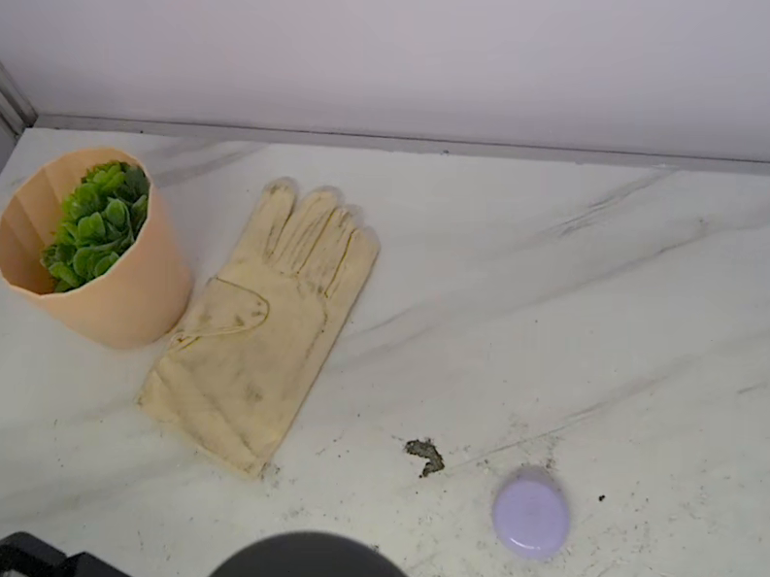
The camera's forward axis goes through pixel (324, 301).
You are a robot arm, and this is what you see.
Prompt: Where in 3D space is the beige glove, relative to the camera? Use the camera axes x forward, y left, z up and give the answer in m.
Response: 0.555, 0.070, -0.059

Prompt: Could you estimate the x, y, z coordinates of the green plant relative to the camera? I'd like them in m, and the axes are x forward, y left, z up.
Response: 0.517, 0.172, 0.062

